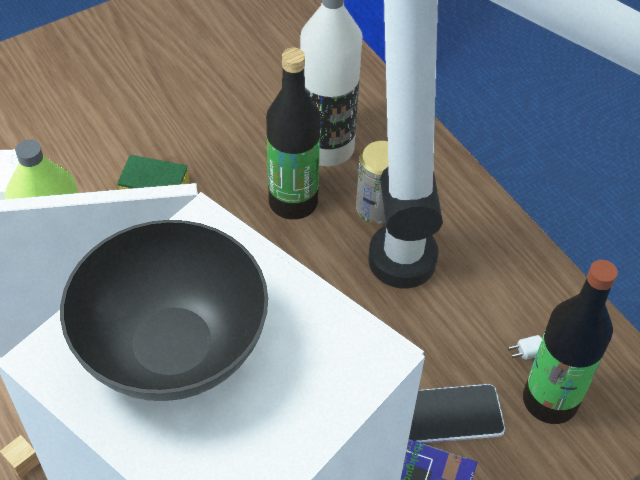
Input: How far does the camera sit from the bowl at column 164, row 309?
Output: 2.9 feet
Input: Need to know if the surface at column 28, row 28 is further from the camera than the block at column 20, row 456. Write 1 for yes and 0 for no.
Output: 1
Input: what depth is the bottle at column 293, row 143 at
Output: 4.8 feet
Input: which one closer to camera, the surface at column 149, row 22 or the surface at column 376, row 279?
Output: The surface at column 376, row 279
